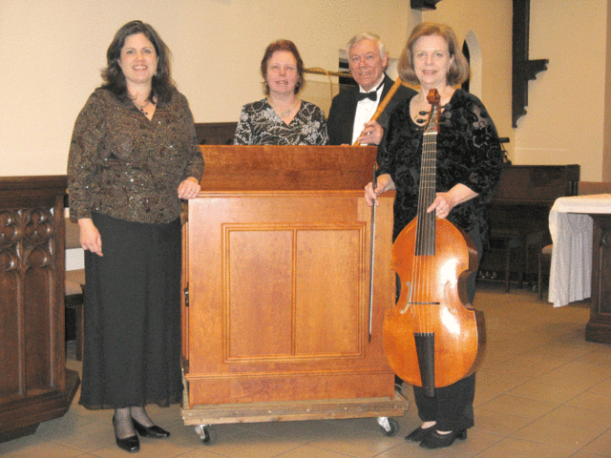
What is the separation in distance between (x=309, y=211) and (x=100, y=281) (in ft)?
2.82

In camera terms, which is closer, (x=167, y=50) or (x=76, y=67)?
(x=167, y=50)

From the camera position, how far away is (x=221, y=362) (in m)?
2.85

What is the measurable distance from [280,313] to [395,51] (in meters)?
5.74

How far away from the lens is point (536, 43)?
10125 mm

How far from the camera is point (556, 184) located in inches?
279

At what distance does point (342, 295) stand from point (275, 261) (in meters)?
0.31

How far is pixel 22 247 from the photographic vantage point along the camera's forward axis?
281 centimetres

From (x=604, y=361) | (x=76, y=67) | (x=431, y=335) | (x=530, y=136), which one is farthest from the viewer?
(x=530, y=136)

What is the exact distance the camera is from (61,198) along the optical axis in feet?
9.68

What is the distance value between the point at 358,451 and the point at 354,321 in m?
0.51

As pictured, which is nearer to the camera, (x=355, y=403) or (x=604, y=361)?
(x=355, y=403)

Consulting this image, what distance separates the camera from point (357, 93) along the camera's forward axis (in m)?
3.67

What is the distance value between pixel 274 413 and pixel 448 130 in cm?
130

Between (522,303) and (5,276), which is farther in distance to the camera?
(522,303)

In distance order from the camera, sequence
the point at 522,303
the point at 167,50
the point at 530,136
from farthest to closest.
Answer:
the point at 530,136
the point at 522,303
the point at 167,50

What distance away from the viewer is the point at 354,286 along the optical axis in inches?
115

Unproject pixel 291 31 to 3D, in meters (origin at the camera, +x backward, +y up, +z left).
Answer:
(-6.70, 1.86, 0.13)

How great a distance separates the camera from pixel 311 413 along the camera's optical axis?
2.87 metres

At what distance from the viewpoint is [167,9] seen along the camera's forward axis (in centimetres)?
564

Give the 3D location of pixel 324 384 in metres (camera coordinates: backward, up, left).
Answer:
(-2.91, -0.63, -0.08)

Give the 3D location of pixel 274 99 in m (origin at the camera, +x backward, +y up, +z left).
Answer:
(-3.24, 0.59, 0.14)

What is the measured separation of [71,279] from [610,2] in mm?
8226
